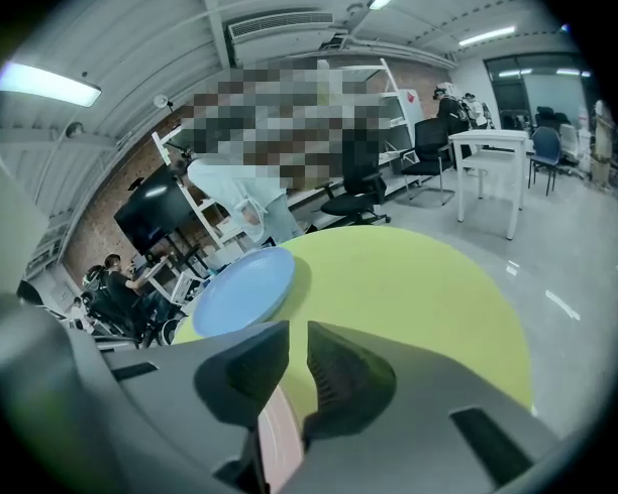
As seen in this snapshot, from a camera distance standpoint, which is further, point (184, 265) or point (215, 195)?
point (184, 265)

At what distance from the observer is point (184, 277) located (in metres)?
0.937

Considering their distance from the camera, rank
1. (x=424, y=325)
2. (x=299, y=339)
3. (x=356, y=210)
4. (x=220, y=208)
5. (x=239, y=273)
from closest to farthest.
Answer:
(x=424, y=325) < (x=299, y=339) < (x=239, y=273) < (x=356, y=210) < (x=220, y=208)

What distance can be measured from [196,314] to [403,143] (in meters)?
2.942

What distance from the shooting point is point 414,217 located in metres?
1.492

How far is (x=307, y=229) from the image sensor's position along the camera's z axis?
5.958 ft

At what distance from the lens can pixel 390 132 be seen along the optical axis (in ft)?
6.614

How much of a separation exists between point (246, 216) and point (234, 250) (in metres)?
1.524

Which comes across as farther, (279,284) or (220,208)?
(220,208)

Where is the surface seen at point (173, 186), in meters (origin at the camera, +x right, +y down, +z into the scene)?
(-1.511, -0.696, 1.284)

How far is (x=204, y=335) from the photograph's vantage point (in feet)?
0.681

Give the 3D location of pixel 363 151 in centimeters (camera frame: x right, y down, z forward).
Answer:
(52.7, -91.7, 130.1)

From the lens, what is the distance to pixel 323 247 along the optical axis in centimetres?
35.8

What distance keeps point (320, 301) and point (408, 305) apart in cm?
12.3

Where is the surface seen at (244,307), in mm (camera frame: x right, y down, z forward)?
(-126, 122, 276)

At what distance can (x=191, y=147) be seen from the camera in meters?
1.167

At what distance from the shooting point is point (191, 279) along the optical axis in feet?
3.210

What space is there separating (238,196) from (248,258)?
1.969ft

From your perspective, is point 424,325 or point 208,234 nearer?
point 424,325

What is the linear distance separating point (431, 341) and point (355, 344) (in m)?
0.122

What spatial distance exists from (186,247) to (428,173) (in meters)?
3.223

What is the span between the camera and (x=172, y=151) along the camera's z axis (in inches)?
50.27

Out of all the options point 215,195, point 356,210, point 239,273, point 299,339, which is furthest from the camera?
point 356,210
